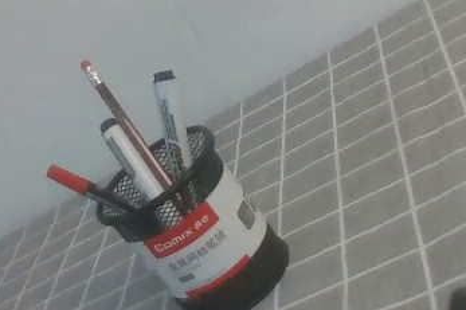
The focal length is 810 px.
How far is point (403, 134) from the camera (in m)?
0.579
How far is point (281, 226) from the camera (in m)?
0.586
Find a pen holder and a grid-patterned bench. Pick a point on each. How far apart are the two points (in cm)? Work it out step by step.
Pen holder: pixel (206, 252), depth ~ 50.7 cm
Grid-patterned bench: pixel (423, 179), depth ~ 52.2 cm
Difference across the image ~ 14.7 cm
Depth difference = 52.2 - 50.7 = 1.5 cm
Straight-line distance = sqrt(difference across the image**2 + depth difference**2) = sqrt(14.7**2 + 1.5**2) = 14.8 cm
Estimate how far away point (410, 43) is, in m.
0.694
